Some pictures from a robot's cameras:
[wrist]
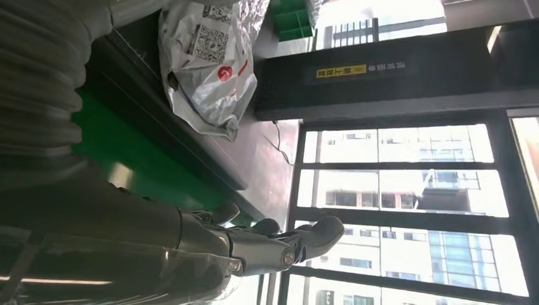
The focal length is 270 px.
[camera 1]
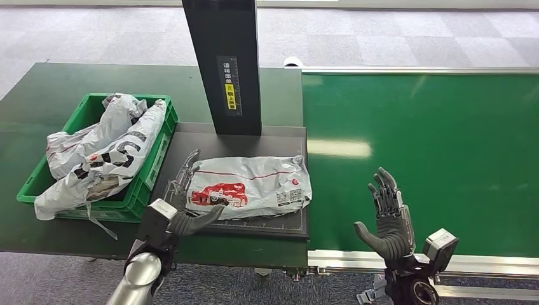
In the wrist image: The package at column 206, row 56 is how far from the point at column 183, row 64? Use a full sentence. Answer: The real-world distance between the point at column 183, row 64 and the package at column 206, row 56 is approximately 2.3 centimeters.
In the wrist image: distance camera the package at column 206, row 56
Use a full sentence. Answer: The camera's distance to the package at column 206, row 56 comes out to 26.0 centimeters.
